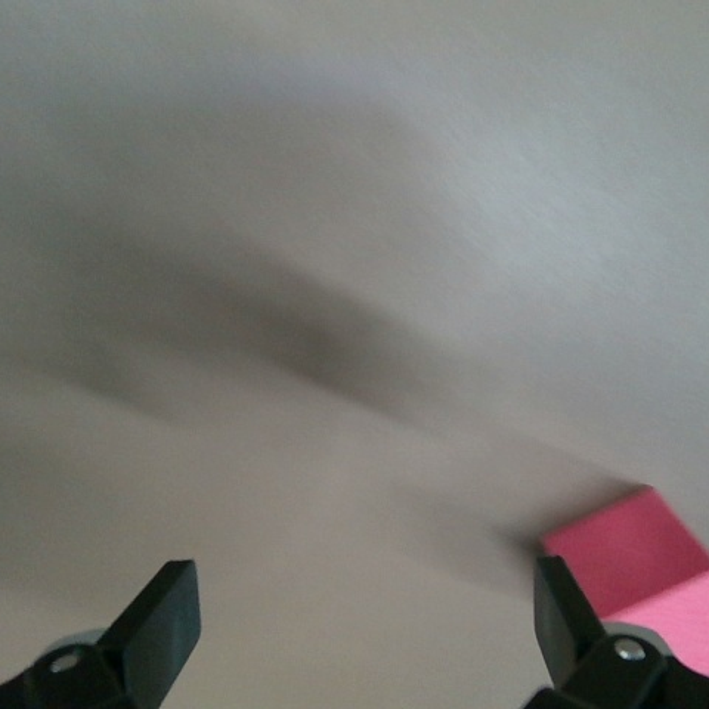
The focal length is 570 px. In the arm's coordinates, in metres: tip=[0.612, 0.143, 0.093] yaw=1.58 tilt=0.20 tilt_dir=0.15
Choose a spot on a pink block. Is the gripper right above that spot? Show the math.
Pink block: at (640, 564)
Going straight down, the gripper lands at: (372, 424)
Offset right in the image ≈ 0.114 m
Offset up in the image ≈ -0.054 m
Image right, in the arm's axes = (cos(yaw), sin(yaw)) = (cos(1.58), sin(1.58)) = (-0.009, 1.000)
Image up, in the arm's axes = (-sin(yaw), cos(yaw)) = (-1.000, -0.009)
Move = offset right * image right + offset up * image up = 0.114 * (-0.009, 1.000) + (-0.054) * (-1.000, -0.009) = (0.053, 0.114) m
Target = tip + move = (0.612, 0.143) + (0.053, 0.114) = (0.665, 0.257) m
Length of the move = sqrt(0.053^2 + 0.114^2) = 0.126 m
Lined up (within 0.02 m)? 0.126 >= 0.02, so no
